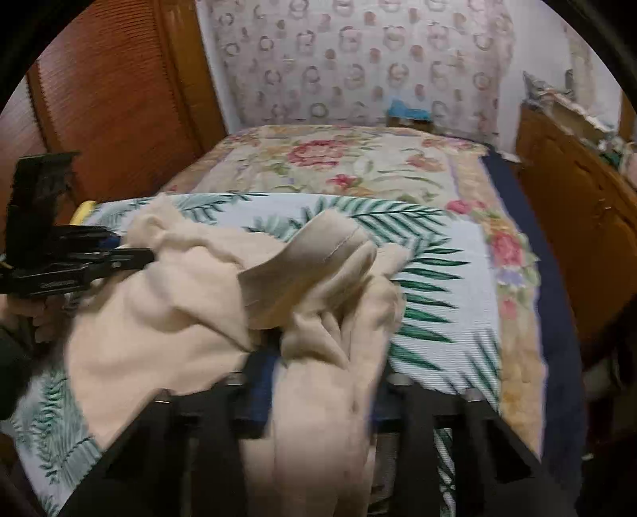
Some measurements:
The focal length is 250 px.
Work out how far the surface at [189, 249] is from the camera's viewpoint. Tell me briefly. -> I'd estimate 162 mm.
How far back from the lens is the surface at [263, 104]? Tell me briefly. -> It's 1686 mm away.
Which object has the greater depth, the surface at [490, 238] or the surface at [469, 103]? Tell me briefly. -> The surface at [469, 103].
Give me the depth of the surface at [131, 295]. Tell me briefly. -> It's about 141 mm away.
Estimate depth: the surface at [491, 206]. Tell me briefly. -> Maybe 633 mm.
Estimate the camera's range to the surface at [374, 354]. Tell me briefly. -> It's 102 mm away.
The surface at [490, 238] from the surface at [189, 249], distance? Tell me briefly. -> About 678 mm apart.
